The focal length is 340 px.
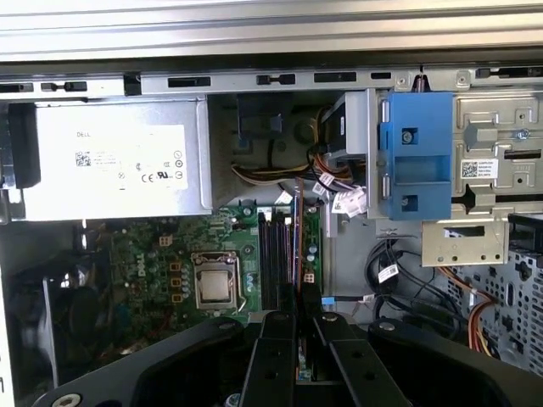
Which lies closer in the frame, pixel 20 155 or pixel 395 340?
pixel 395 340

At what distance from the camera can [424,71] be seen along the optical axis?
212 millimetres

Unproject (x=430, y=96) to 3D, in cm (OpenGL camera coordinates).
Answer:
(10.0, 7.0, -21.1)

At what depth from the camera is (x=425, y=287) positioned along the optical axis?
0.359 m

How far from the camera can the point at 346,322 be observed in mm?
118

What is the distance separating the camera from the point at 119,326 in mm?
377

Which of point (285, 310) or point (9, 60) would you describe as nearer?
point (285, 310)

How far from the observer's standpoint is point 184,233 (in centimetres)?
37.6

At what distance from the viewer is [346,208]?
25.8cm

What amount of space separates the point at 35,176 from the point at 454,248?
0.291 meters

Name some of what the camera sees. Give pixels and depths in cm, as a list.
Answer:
- silver socket (214,284): 37.7 cm

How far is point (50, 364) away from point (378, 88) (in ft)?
1.001

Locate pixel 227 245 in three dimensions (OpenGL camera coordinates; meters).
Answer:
(-0.050, -0.043, -0.377)

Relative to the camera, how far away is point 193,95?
21.8 centimetres

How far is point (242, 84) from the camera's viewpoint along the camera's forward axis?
0.696 feet

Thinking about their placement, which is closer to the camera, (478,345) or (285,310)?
(285,310)

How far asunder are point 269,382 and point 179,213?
16.8 centimetres

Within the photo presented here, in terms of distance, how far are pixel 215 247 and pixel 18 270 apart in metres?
0.184
